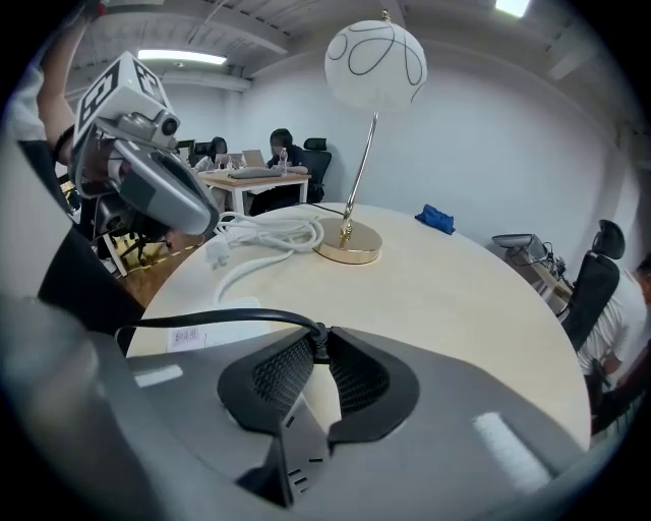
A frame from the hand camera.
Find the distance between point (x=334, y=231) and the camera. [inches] 11.6 inches
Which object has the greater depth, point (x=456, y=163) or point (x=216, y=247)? point (x=456, y=163)
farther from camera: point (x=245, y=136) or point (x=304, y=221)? point (x=245, y=136)
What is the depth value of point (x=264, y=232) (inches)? 10.5 inches
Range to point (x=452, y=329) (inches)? 6.3 inches
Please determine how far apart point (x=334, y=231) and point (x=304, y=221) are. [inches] 2.7 inches
